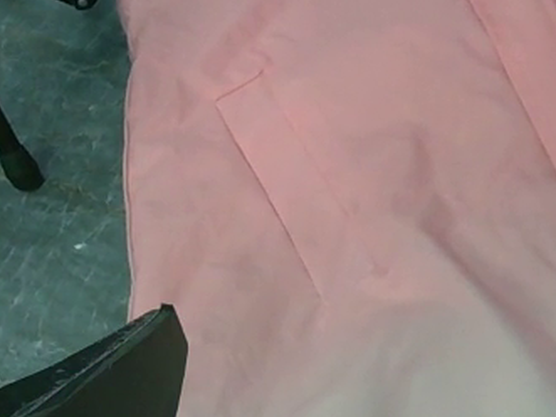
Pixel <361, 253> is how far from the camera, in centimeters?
34
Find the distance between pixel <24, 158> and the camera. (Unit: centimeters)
46
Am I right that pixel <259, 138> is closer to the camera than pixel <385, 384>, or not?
Nope
